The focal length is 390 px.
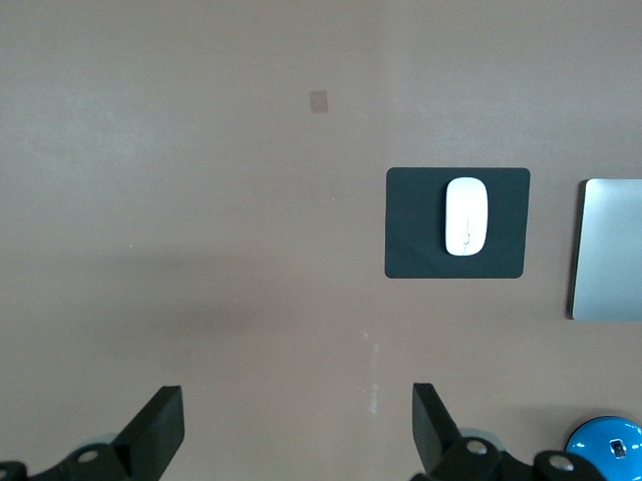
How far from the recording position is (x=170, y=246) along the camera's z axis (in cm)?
57.4

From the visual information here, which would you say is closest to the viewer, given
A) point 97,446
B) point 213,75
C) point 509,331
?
point 97,446

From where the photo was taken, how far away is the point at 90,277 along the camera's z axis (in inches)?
22.91

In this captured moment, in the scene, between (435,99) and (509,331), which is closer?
(435,99)

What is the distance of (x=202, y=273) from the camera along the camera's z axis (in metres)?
0.58

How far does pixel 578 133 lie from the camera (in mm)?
547

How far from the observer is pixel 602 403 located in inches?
23.94

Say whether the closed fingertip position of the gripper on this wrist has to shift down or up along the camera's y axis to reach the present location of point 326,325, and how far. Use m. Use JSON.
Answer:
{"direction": "down", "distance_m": 0.060}

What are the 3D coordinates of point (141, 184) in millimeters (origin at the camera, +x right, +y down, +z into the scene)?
(-264, -87, 561)

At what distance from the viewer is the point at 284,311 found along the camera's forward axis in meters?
0.59

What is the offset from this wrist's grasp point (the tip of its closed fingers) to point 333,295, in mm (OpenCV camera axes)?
(24, 13, 420)

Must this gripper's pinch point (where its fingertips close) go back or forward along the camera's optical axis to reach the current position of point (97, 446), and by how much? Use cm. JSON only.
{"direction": "back", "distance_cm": 5.5}

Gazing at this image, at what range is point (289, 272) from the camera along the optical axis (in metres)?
0.58

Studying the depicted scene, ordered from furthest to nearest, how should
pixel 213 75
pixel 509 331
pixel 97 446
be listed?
1. pixel 509 331
2. pixel 213 75
3. pixel 97 446

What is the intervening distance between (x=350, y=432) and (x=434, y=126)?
486 millimetres

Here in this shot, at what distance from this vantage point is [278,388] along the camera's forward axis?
1.993ft

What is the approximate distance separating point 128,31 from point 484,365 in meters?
0.71

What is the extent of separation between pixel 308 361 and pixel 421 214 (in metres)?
0.28

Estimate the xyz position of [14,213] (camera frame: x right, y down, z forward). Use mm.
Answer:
(-457, -46, 569)

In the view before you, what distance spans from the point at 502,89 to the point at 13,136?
69.6 centimetres

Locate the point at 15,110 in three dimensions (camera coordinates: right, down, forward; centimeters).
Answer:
(-43.7, -19.0, 54.6)

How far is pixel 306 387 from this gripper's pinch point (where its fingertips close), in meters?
0.47

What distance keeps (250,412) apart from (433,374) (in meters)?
0.29

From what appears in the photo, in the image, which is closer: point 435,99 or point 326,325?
point 435,99

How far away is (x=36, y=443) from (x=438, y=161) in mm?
771

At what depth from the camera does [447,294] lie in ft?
1.92

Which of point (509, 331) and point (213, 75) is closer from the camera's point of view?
point (213, 75)
